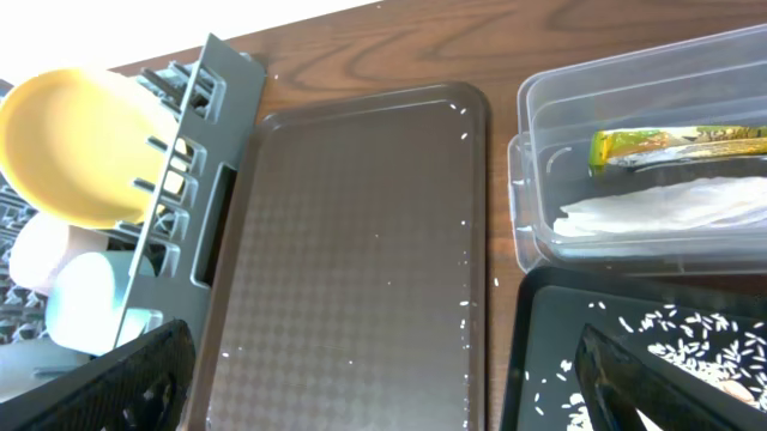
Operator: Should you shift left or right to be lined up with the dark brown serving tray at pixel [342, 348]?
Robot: Left.
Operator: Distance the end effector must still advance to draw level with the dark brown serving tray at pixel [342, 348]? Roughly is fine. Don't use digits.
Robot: Twenty-one centimetres.
